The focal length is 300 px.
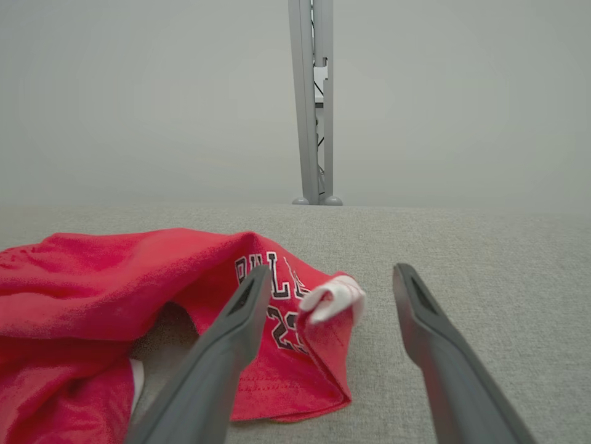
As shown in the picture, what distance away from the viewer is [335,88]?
0.573 m

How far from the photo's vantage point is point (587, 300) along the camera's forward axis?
0.202 meters

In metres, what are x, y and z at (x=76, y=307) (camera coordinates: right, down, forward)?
(-0.091, 0.036, 0.131)

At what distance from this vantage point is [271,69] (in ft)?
1.866

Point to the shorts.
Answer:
[56,296]

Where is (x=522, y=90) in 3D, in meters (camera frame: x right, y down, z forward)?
(0.393, -0.230, 0.501)

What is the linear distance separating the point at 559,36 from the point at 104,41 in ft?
2.537

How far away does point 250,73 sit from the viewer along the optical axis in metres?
0.578

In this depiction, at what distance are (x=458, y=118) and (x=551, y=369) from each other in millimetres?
504

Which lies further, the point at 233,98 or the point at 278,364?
the point at 233,98

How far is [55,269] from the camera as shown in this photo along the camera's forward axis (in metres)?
0.187

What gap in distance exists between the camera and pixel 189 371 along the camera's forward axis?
0.213 feet

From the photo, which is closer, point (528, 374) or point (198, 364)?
point (198, 364)

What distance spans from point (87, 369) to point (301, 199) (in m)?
0.568

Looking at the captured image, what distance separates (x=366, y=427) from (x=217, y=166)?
61.8 centimetres

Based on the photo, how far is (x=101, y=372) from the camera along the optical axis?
158mm

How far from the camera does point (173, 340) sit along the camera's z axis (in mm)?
194

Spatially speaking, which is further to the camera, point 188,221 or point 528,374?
point 188,221
